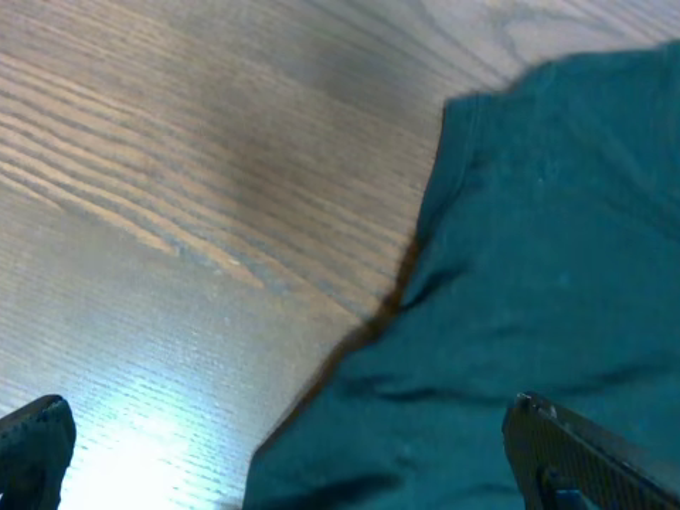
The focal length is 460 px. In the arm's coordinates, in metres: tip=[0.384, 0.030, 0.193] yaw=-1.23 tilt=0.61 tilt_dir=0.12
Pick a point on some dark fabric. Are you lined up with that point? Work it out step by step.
Dark fabric: at (573, 292)
Spot straight below the gripper: (240, 350)
Offset right in the image ~ 0.236 m
Offset up in the image ~ 0.041 m
Image right, in the arm's axes = (cos(yaw), sin(yaw)) = (cos(-1.23), sin(-1.23)) = (0.334, -0.942)
Image up, in the arm's axes = (-sin(yaw), cos(yaw)) = (0.942, 0.334)
Move = offset right * image right + offset up * image up = 0.236 * (0.334, -0.942) + 0.041 * (0.942, 0.334) = (0.117, -0.209) m
New position = tip + move = (0.384, 0.030) + (0.117, -0.209) = (0.501, -0.179) m
Distance to move = sqrt(0.117**2 + (-0.209)**2) = 0.240 m
Lined up (within 0.02 m)? 0.240 >= 0.02, so no
